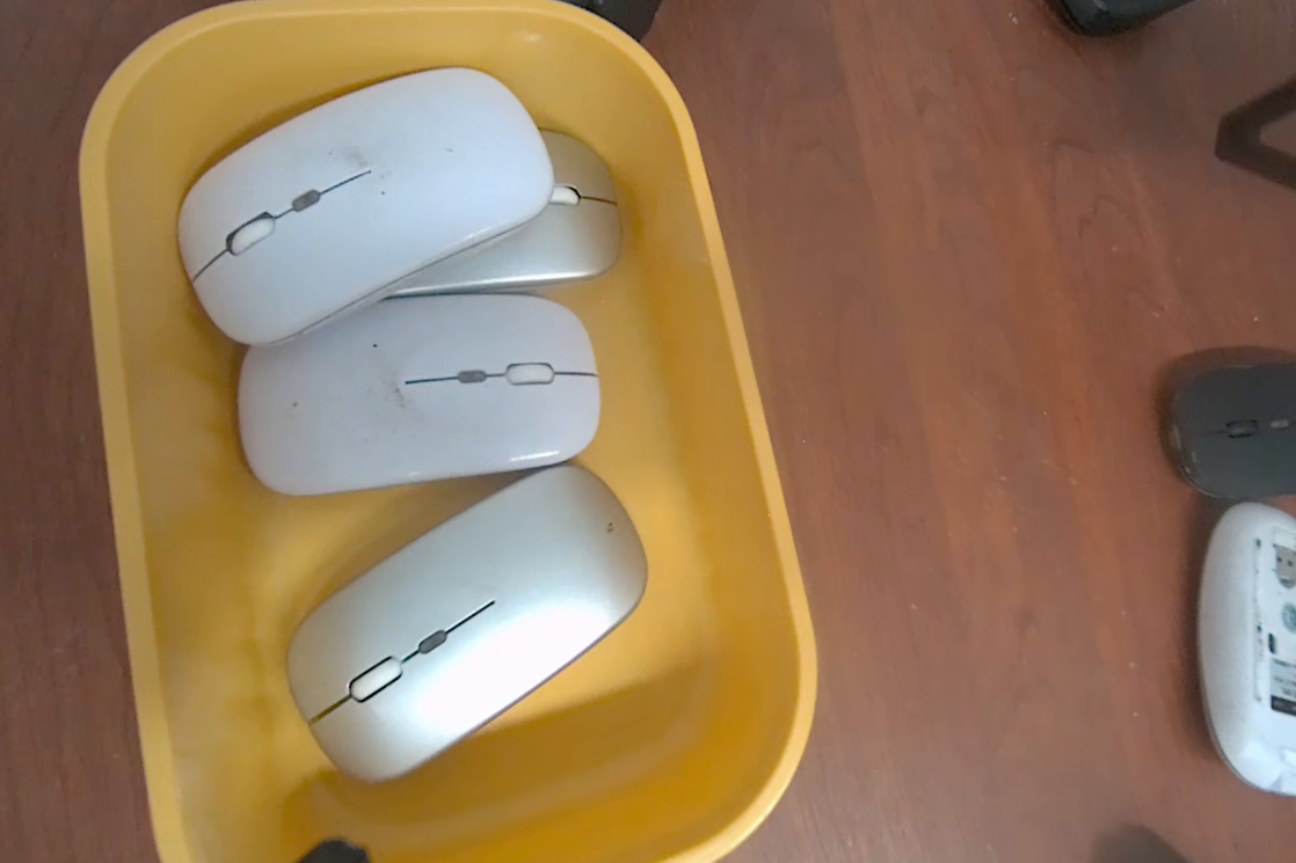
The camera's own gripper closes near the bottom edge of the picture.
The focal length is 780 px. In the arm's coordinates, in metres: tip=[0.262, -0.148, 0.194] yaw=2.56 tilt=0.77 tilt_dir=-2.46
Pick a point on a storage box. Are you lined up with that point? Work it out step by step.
Storage box: pixel (623, 780)
Where the gripper would land, going straight down: (592, 716)
Error right in the image ≈ 0.011 m
Error up in the image ≈ -0.019 m
Image right, in the arm's axes = (cos(yaw), sin(yaw)) = (cos(2.56), sin(2.56)) = (-0.836, 0.549)
Image up, in the arm's axes = (-sin(yaw), cos(yaw)) = (-0.549, -0.836)
Move = error right * image right + error up * image up = 0.011 * (-0.836, 0.549) + (-0.019) * (-0.549, -0.836) = (0.001, 0.022) m
New position = tip + move = (0.262, -0.148) + (0.001, 0.022) = (0.263, -0.126) m
Distance to move = sqrt(0.001^2 + 0.022^2) = 0.022 m
Lined up (within 0.02 m)? 0.022 >= 0.02, so no
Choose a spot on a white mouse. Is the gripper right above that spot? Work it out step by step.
White mouse: pixel (406, 172)
Where the gripper would land, going straight down: (592, 716)
Error right in the image ≈ -0.067 m
Error up in the image ≈ 0.151 m
Image right, in the arm's axes = (cos(yaw), sin(yaw)) = (cos(2.56), sin(2.56)) = (-0.836, 0.549)
Image up, in the arm's axes = (-sin(yaw), cos(yaw)) = (-0.549, -0.836)
Move = error right * image right + error up * image up = -0.067 * (-0.836, 0.549) + 0.151 * (-0.549, -0.836) = (-0.027, -0.163) m
New position = tip + move = (0.262, -0.148) + (-0.027, -0.163) = (0.235, -0.311) m
Distance to move = sqrt((-0.027)^2 + (-0.163)^2) = 0.165 m
Lined up (within 0.02 m)? 0.165 >= 0.02, so no
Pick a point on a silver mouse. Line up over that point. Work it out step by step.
Silver mouse: pixel (507, 591)
Where the gripper would land, going straight down: (592, 716)
Error right in the image ≈ -0.031 m
Error up in the image ≈ 0.037 m
Image right, in the arm's axes = (cos(yaw), sin(yaw)) = (cos(2.56), sin(2.56)) = (-0.836, 0.549)
Image up, in the arm's axes = (-sin(yaw), cos(yaw)) = (-0.549, -0.836)
Move = error right * image right + error up * image up = -0.031 * (-0.836, 0.549) + 0.037 * (-0.549, -0.836) = (0.006, -0.048) m
New position = tip + move = (0.262, -0.148) + (0.006, -0.048) = (0.268, -0.196) m
Distance to move = sqrt(0.006^2 + (-0.048)^2) = 0.048 m
Lined up already (within 0.02 m)? 0.048 >= 0.02, so no
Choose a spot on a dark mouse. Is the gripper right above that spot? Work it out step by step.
Dark mouse: pixel (1264, 428)
Where the gripper would land, going straight down: (592, 716)
Error right in the image ≈ 0.303 m
Error up in the image ≈ 0.109 m
Image right, in the arm's axes = (cos(yaw), sin(yaw)) = (cos(2.56), sin(2.56)) = (-0.836, 0.549)
Image up, in the arm's axes = (-sin(yaw), cos(yaw)) = (-0.549, -0.836)
Move = error right * image right + error up * image up = 0.303 * (-0.836, 0.549) + 0.109 * (-0.549, -0.836) = (-0.313, 0.075) m
New position = tip + move = (0.262, -0.148) + (-0.313, 0.075) = (-0.051, -0.073) m
Distance to move = sqrt((-0.313)^2 + 0.075^2) = 0.322 m
Lined up (within 0.02 m)? 0.322 >= 0.02, so no
